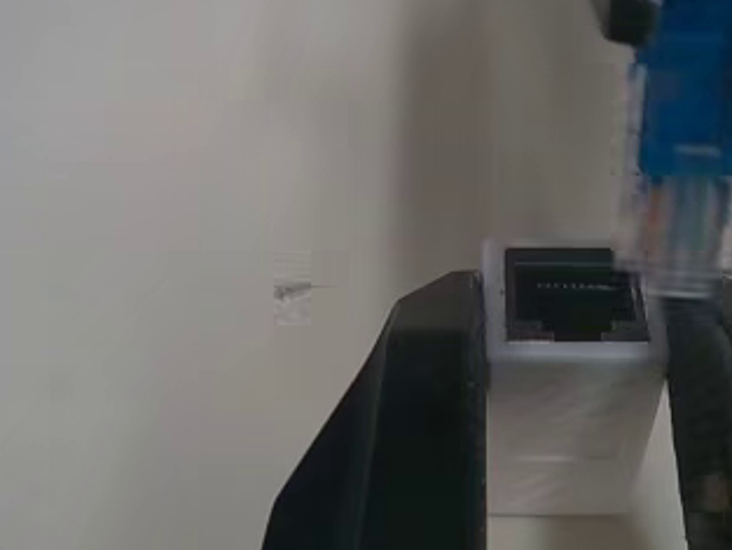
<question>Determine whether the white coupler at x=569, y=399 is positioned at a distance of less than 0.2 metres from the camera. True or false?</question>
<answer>true</answer>
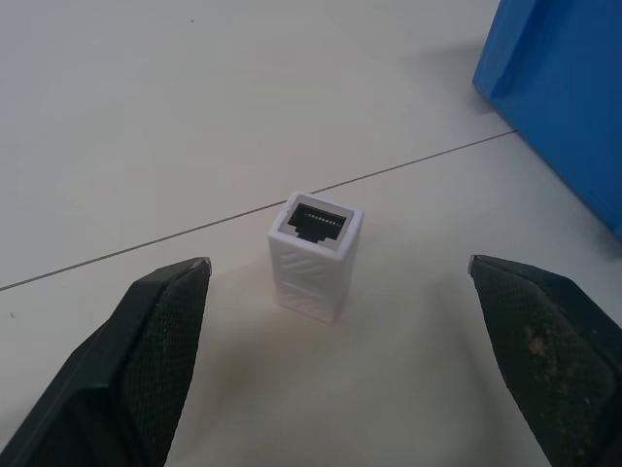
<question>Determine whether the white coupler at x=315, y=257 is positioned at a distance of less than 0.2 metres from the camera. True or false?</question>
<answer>true</answer>
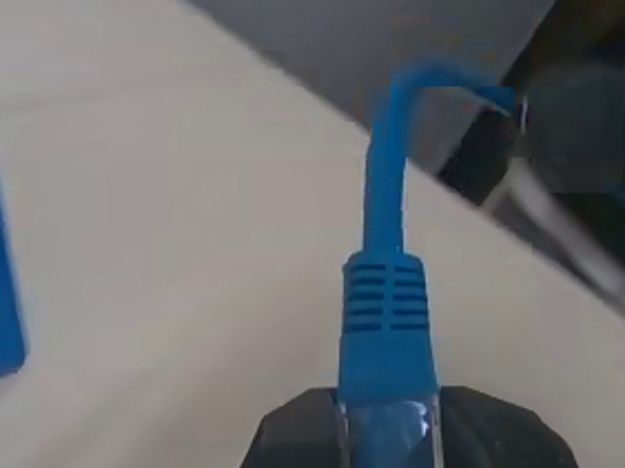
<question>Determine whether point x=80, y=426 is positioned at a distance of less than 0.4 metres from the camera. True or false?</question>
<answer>true</answer>
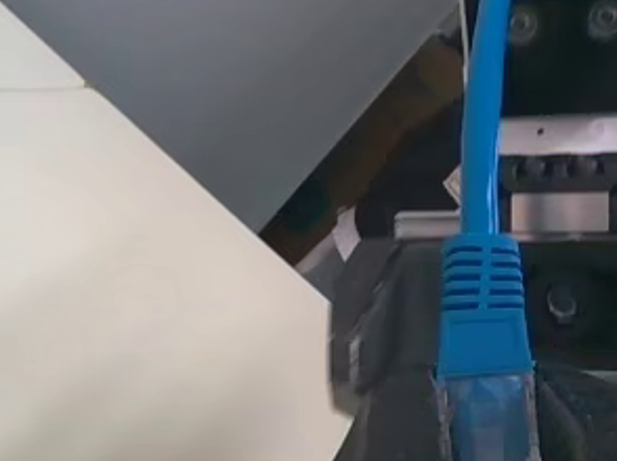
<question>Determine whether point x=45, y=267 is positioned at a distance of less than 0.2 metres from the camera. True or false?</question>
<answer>false</answer>
